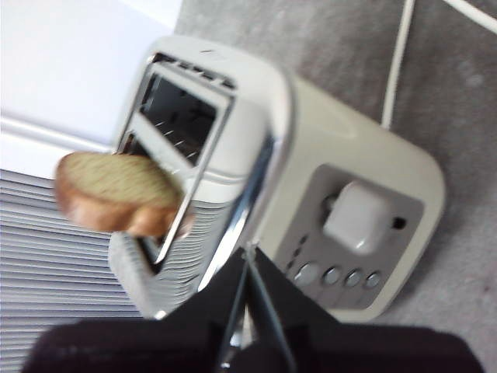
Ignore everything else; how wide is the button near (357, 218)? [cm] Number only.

2.8

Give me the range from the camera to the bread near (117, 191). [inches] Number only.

8.7

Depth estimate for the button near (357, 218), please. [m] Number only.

0.162

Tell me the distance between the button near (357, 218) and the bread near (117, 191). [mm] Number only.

147

